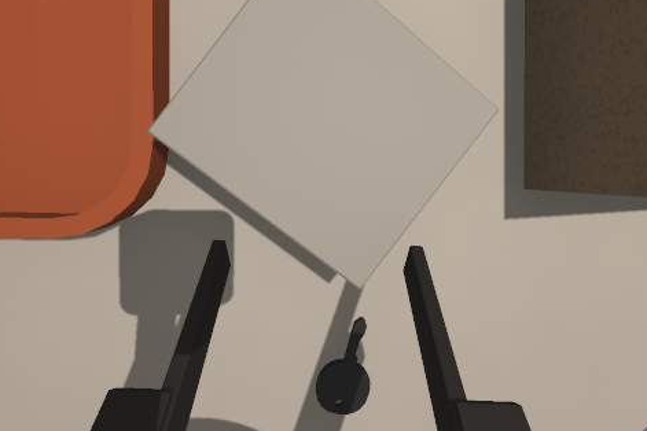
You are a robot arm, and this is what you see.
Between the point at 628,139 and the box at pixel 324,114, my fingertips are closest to the box at pixel 324,114.
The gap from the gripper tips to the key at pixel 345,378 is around 3.0 inches.
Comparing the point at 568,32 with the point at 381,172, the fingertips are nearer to the point at 381,172.
